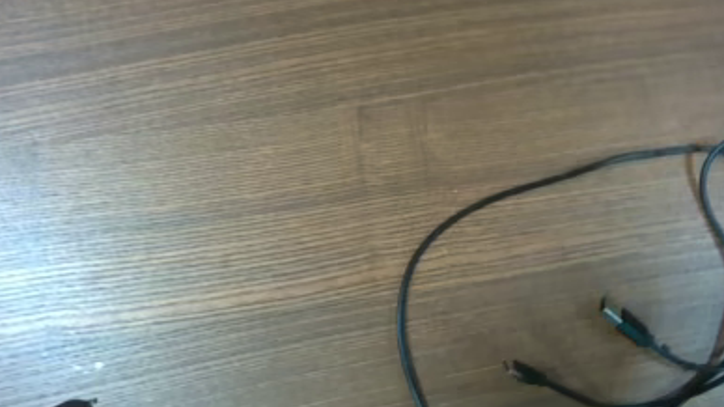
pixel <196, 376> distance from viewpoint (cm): 30
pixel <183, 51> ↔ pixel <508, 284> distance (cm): 21
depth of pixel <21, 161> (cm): 32
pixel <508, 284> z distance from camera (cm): 32
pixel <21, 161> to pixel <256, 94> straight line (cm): 12
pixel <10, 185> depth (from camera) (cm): 31
